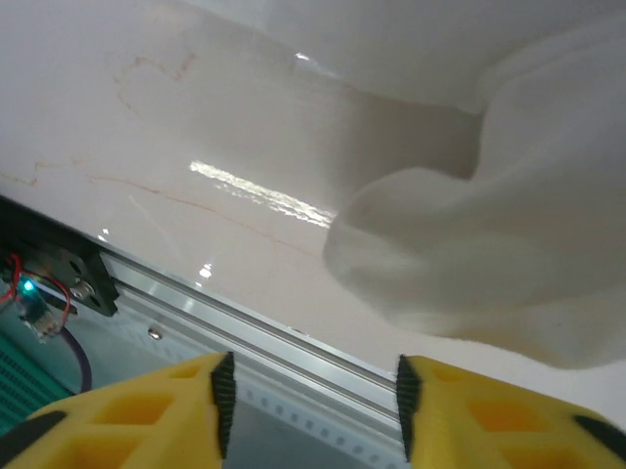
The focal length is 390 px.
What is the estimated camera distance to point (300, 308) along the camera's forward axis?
0.15 m

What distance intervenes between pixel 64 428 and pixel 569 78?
10.0cm

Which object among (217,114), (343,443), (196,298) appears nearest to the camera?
(217,114)

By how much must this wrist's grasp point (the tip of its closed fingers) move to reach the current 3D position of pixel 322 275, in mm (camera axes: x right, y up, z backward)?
(3, 20, -40)

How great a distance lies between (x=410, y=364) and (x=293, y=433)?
0.23m

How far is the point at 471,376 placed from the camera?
7.6 cm

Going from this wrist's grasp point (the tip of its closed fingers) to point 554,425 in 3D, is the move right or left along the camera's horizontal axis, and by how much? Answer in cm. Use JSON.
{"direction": "right", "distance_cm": 3.7}

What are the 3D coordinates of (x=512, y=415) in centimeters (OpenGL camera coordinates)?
(3.7, -3.3, -7.0)

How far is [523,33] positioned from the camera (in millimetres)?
63

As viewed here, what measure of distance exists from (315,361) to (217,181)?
10.2 centimetres

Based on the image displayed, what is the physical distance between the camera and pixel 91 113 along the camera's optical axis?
0.413ft

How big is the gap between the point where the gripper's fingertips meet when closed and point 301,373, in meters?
0.11

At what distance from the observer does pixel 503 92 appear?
7.0 centimetres

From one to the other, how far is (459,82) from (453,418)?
0.197ft

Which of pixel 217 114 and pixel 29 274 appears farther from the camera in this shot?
pixel 29 274

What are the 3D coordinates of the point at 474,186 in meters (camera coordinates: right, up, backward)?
(0.036, 0.011, -0.085)

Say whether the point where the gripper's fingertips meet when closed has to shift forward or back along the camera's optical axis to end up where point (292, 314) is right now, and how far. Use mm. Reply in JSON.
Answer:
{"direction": "forward", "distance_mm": 68}

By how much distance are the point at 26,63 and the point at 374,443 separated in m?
0.24

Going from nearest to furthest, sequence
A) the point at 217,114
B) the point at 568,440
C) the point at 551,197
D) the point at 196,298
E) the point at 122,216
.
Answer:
1. the point at 568,440
2. the point at 551,197
3. the point at 217,114
4. the point at 122,216
5. the point at 196,298

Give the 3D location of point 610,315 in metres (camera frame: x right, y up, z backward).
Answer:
(0.074, -0.020, -0.094)

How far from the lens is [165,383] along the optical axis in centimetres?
7.3

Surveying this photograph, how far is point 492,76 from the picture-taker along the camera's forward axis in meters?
0.07

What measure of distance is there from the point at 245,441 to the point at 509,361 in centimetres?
31.5

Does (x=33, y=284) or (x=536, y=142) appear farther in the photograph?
(x=33, y=284)

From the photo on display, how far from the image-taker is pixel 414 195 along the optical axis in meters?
0.09

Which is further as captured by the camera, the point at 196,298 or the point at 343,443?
the point at 343,443

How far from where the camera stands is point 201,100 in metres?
0.10
